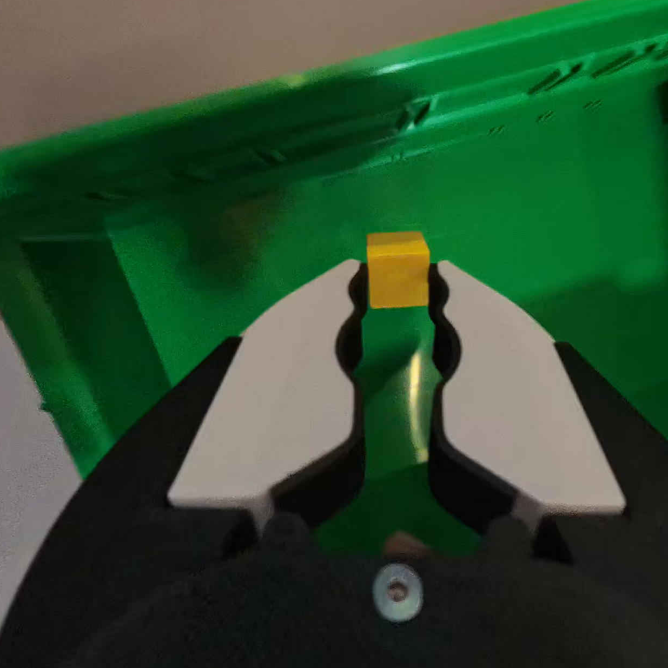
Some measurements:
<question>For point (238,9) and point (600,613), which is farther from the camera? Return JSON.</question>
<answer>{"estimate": "point (238,9)"}</answer>
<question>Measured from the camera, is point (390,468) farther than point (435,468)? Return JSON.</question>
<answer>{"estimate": true}</answer>
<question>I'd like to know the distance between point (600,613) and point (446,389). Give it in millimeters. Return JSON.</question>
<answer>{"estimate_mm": 41}</answer>
